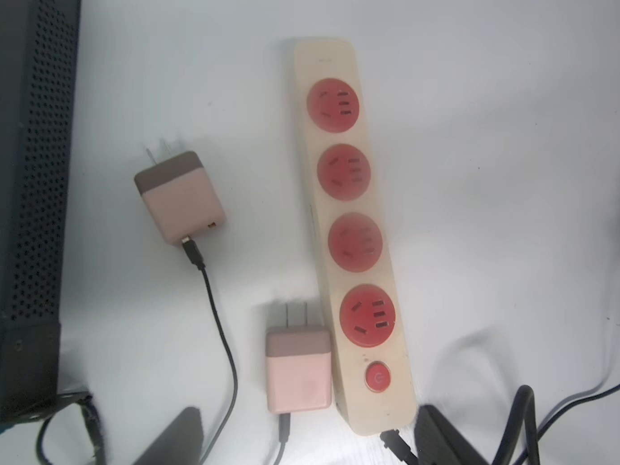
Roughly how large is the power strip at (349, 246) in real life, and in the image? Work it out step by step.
True size ≈ 25.0 cm
Edges: (314, 39), (381, 431)
Apparent size = √((381 − 314)² + (431 − 39)²) = 398 px
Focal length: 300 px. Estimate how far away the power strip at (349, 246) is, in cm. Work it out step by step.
Depth = focal length × true size / apparent size = 300 × 25.0 / 398 = 18.8 cm
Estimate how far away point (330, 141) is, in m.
0.206
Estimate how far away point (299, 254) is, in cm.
22.2
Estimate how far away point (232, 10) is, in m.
0.238
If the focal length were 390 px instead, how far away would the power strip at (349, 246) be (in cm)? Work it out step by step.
Depth = focal length × true size / apparent size = 390 × 25.0 / 398 = 24.5 cm
